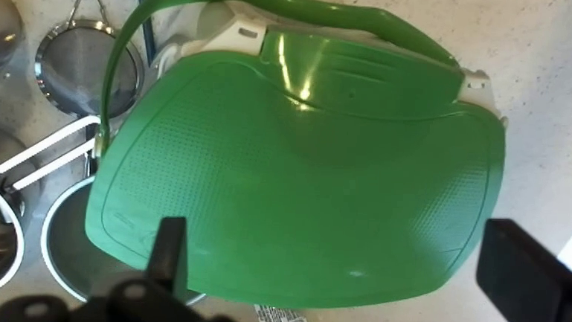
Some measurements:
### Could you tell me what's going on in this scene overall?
A large, glossy green plastic object with a curved strap and pale fittings fills most of the view, lying on a light speckled surface. To its left are a mesh strainer and some metal kitchenware, partly cut off or covered. Dark gripper parts show along the bottom of the picture.

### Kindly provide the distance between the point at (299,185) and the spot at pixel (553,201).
18.7 in

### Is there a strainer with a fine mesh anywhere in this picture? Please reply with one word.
Yes

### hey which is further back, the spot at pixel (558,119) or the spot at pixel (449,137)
the spot at pixel (558,119)

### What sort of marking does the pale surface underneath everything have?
Small scattered specks

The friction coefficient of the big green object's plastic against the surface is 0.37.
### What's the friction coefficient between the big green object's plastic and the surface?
0.37

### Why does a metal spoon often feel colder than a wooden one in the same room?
Metal conducts heat away from your hand faster than wood does.

